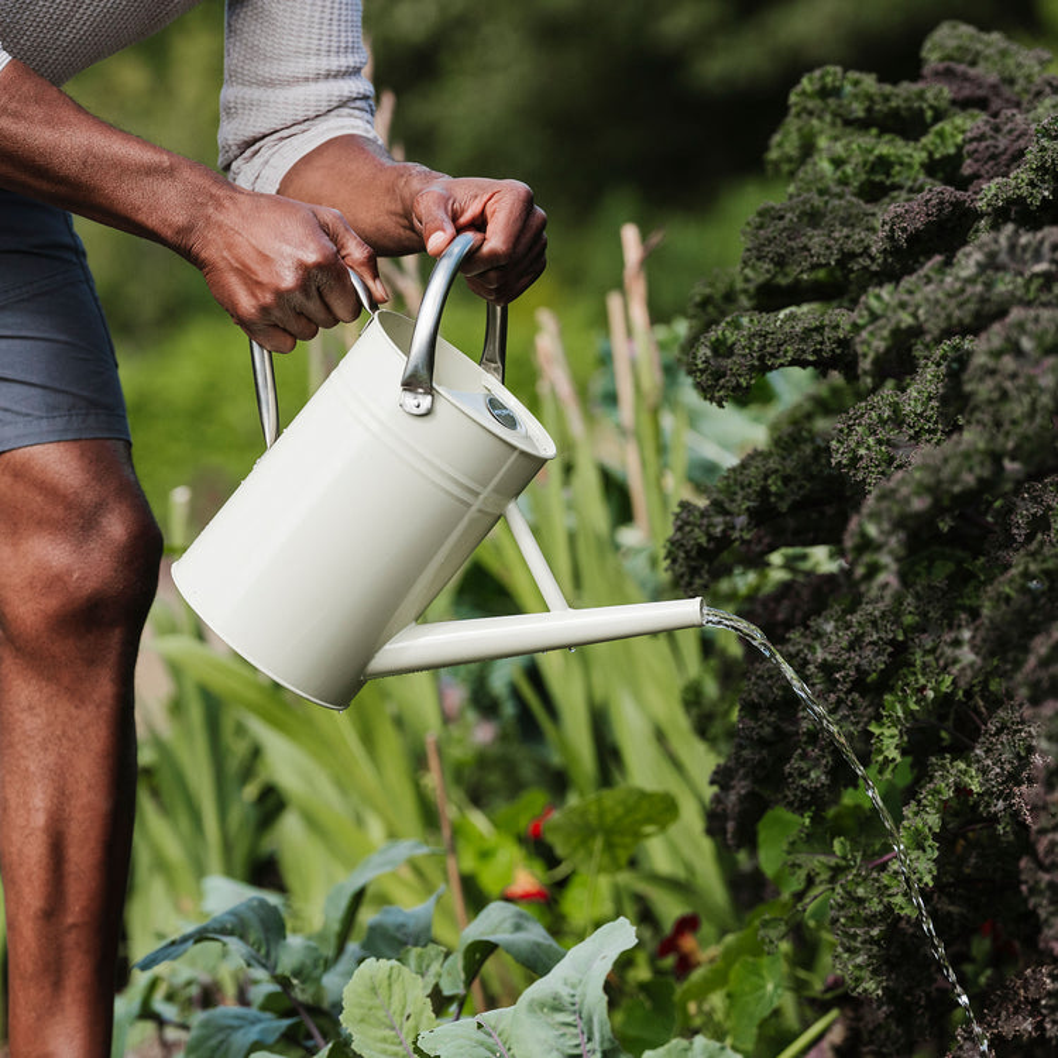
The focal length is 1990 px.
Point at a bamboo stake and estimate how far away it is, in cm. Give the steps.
Location: (627, 406)
Edge pixels: (612, 291), (643, 536)
Size in the image = sqrt((643 - 612)^2 + (536 - 291)^2) = 247 px
Physical size: about 30.4 cm
Distance = focal length * physical size / size in the image = 1990 * 30.4 / 247 = 244.9 cm
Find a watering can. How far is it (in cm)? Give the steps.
Location: (388, 517)
Edge pixels: (248, 660), (507, 390)
Size in the image = sqrt((507 - 248)^2 + (660 - 390)^2) = 374 px
Physical size: about 25.4 cm
Distance = focal length * physical size / size in the image = 1990 * 25.4 / 374 = 135.1 cm
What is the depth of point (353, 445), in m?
1.34
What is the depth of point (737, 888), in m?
2.06
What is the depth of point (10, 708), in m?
1.48
